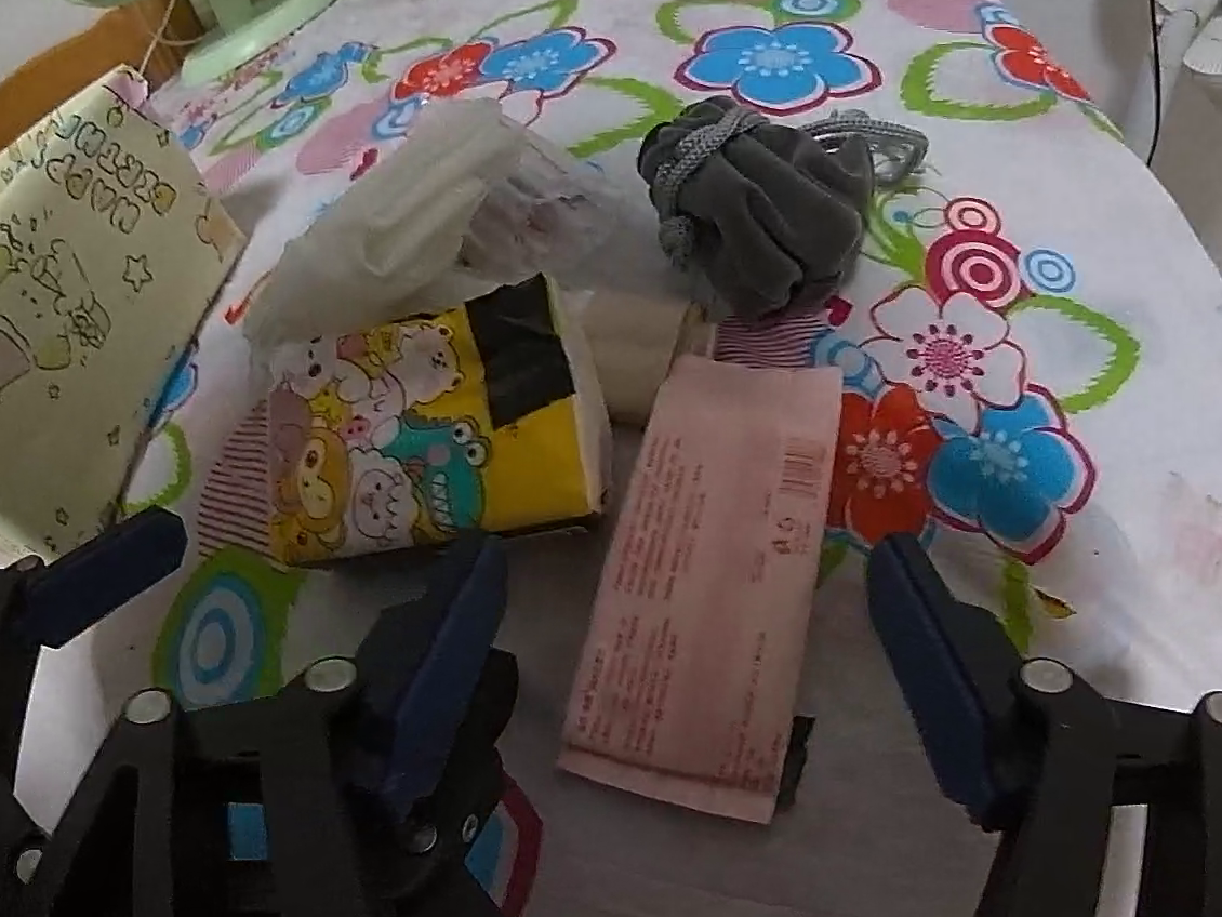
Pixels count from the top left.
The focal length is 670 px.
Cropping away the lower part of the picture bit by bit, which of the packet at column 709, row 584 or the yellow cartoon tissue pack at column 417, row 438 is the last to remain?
The yellow cartoon tissue pack.

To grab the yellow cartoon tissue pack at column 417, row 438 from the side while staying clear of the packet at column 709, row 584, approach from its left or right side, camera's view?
Left.

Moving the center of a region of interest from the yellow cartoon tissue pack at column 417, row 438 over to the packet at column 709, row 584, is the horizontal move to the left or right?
Right.

